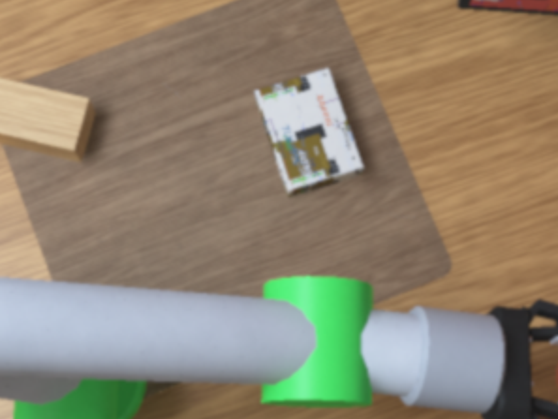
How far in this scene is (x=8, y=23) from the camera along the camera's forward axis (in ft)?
3.888

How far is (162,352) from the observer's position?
2.764 feet

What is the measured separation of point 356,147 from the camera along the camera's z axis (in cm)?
112.9

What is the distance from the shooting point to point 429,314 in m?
0.952

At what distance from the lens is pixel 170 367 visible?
2.797 feet

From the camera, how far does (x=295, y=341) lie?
2.968 ft

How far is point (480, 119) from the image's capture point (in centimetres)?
116.5

